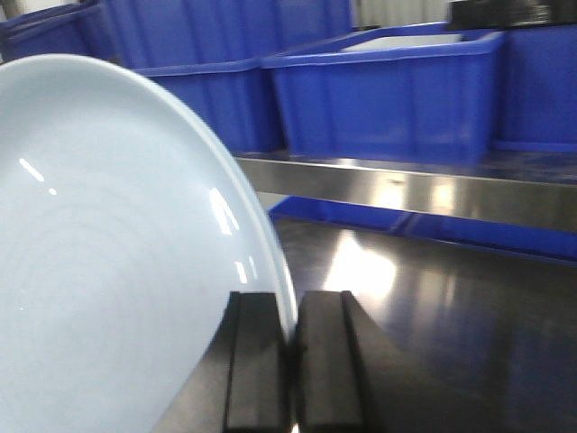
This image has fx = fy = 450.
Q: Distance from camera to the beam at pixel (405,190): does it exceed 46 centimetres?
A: Yes
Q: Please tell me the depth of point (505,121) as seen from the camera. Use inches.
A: ~26.5 inches
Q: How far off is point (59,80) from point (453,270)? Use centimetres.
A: ~54.2 centimetres
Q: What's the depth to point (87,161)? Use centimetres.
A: ~15.8 centimetres
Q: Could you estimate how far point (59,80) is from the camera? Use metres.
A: ~0.153 metres
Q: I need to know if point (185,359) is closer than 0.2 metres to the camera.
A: Yes
